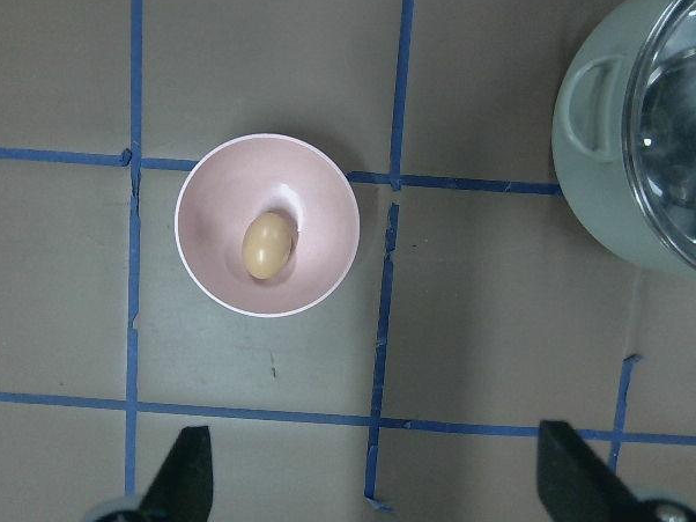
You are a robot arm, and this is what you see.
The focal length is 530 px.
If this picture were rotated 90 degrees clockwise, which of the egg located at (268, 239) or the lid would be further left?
The egg

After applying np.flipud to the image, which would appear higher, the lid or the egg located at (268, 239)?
The egg

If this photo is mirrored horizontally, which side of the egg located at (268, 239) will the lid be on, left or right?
Left

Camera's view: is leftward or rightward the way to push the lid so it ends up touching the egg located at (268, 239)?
Leftward

